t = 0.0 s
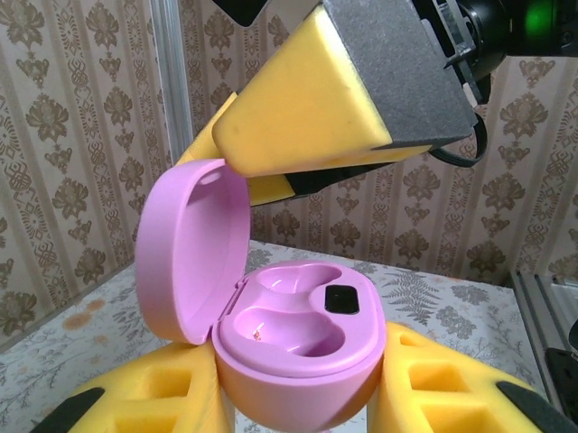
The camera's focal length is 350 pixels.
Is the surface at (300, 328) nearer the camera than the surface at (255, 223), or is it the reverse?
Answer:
surface at (300, 328)
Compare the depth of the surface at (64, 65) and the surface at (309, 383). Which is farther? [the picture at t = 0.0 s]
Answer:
surface at (64, 65)
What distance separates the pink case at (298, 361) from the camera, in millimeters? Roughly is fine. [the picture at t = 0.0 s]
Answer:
73
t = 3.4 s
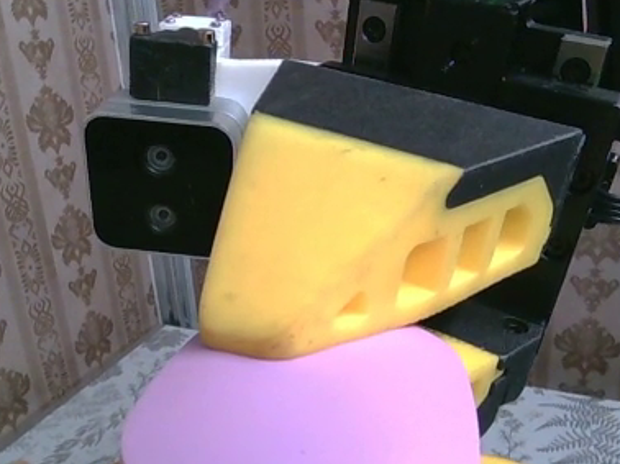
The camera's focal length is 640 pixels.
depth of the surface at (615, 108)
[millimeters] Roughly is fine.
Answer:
124
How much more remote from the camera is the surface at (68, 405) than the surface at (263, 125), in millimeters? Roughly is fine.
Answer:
593
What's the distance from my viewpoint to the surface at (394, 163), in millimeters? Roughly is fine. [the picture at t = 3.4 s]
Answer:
87
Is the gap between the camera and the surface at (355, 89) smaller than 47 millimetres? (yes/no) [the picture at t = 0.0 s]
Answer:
no
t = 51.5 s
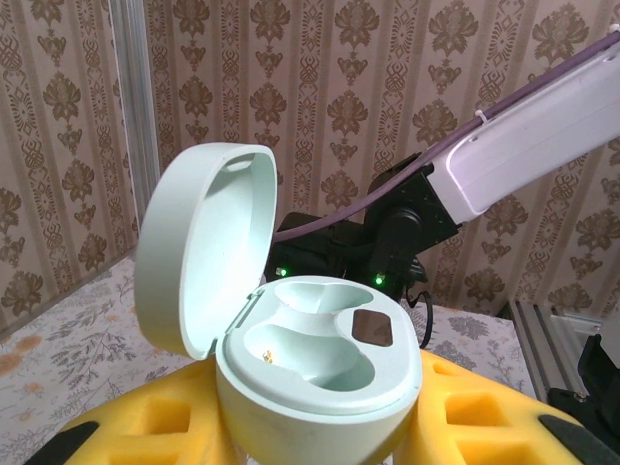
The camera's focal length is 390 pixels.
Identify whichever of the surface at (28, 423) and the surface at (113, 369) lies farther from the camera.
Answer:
surface at (113, 369)
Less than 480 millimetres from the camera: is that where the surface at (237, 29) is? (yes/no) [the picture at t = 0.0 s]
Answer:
no
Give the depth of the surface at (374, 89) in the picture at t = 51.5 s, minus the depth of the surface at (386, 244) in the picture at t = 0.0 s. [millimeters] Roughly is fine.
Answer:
-129
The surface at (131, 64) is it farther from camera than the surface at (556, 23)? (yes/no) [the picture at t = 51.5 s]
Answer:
yes
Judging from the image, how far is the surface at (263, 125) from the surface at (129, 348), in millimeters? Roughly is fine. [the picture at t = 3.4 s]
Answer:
771
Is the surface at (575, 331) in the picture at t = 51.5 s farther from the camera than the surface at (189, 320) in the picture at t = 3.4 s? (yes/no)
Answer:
no
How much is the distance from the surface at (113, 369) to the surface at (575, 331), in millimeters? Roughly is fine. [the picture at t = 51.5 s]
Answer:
695
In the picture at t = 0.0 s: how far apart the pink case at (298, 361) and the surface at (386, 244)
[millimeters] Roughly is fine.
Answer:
708
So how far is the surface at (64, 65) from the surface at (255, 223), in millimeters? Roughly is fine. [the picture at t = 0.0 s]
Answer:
482
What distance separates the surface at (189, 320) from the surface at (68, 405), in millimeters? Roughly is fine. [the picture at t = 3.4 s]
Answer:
247
